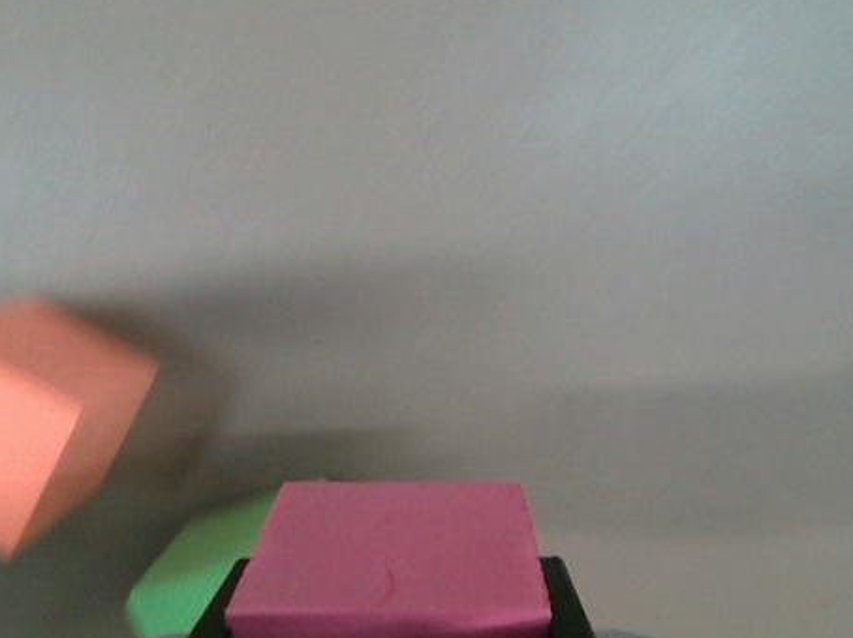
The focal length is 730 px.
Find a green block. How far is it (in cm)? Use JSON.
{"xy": [171, 595], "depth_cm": 24.7}
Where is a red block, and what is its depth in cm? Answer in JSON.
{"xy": [389, 614], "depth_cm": 13.2}
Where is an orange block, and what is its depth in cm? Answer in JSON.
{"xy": [14, 402], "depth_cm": 23.4}
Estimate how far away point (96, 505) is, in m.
0.309
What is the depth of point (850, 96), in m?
0.269
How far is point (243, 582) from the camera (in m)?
0.139
